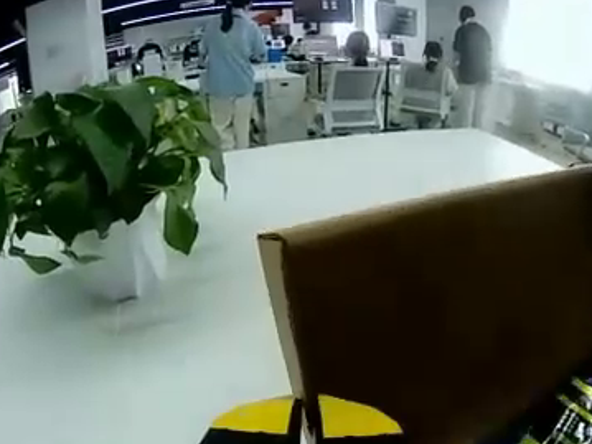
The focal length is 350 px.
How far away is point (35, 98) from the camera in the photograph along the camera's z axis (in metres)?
0.302

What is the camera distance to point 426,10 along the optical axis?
16.656ft

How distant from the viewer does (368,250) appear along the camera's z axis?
0.118 metres

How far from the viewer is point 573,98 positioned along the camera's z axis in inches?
111.82

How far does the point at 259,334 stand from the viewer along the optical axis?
384mm

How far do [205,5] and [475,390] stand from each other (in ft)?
22.486

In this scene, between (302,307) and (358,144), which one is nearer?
(302,307)

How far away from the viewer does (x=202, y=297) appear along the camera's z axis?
1.455 feet

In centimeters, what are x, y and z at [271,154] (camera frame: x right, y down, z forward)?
(-6.8, -18.5, 93.9)

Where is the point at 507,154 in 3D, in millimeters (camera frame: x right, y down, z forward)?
(655, -218, 928)

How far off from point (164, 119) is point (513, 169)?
0.862 metres

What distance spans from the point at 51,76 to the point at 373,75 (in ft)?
14.784

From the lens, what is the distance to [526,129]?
11.616 feet

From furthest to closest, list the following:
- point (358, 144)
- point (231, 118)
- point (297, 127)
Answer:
point (297, 127)
point (231, 118)
point (358, 144)

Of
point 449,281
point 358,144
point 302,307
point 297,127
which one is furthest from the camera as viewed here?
point 297,127

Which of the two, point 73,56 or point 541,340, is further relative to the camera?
point 73,56

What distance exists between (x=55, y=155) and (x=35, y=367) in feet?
0.879

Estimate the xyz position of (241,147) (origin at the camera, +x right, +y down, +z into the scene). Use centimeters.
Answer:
(-45.0, -61.2, 280.7)

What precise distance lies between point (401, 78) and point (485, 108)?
3.730 feet

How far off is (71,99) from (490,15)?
5693 millimetres

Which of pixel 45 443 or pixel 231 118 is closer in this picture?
pixel 45 443

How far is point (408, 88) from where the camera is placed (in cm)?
303.4

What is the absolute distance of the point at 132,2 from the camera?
476.2 centimetres
